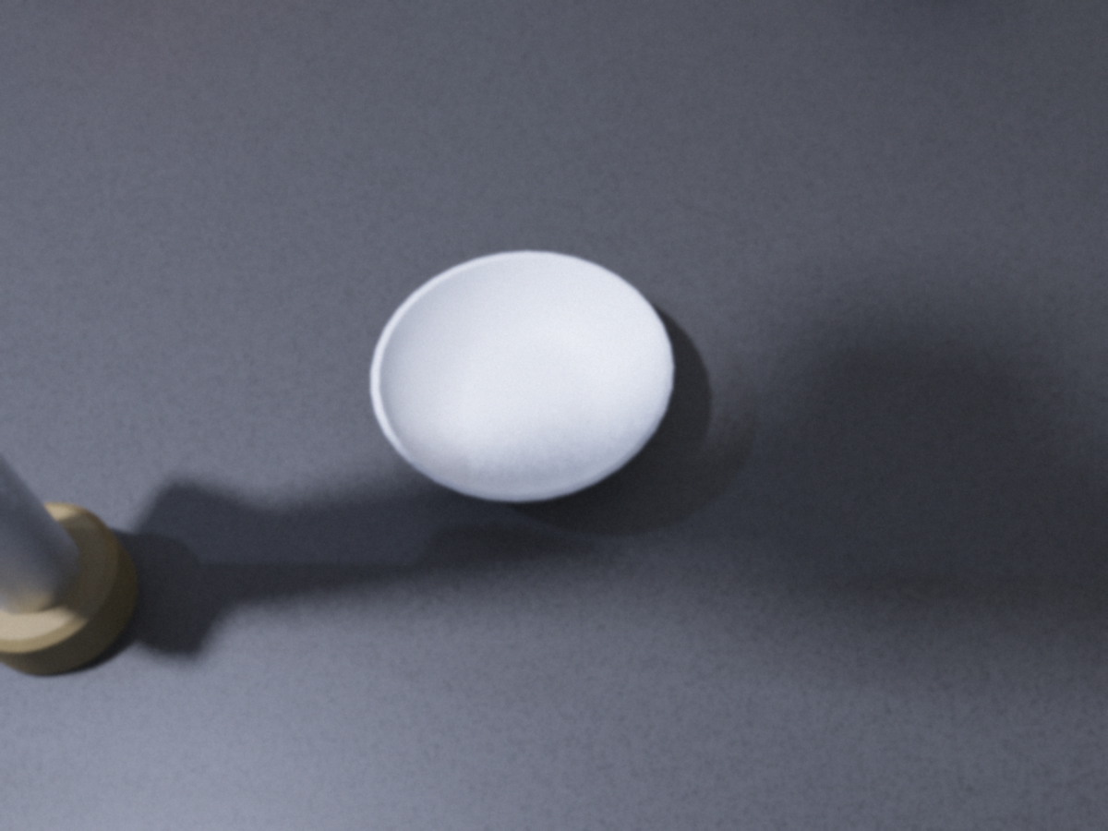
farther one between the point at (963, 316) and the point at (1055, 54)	the point at (1055, 54)
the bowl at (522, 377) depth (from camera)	624 millimeters
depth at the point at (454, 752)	524 millimeters
